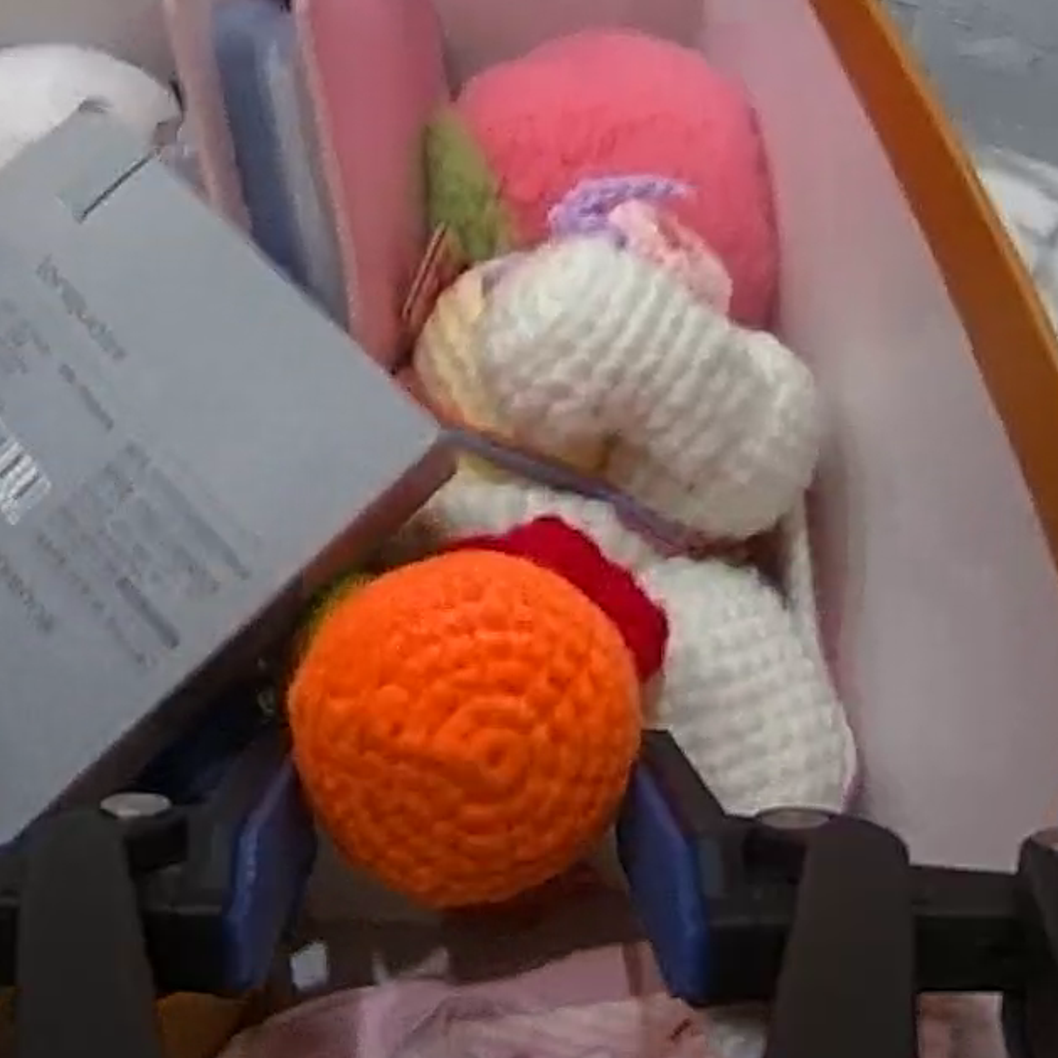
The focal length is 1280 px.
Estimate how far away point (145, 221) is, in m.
0.173
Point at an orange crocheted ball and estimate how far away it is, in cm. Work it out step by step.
Pixel: (458, 705)
Edge pixels: (376, 875), (554, 572)
Size in pixels = sqrt((554 - 376)^2 + (875 - 572)^2) = 351 px
Physical size ≈ 3.7 cm
Distance from the camera = focal length * physical size / size in pixels = 1280 * 3.7 / 351 = 13.5 cm
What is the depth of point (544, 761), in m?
0.125
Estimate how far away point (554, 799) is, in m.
0.126
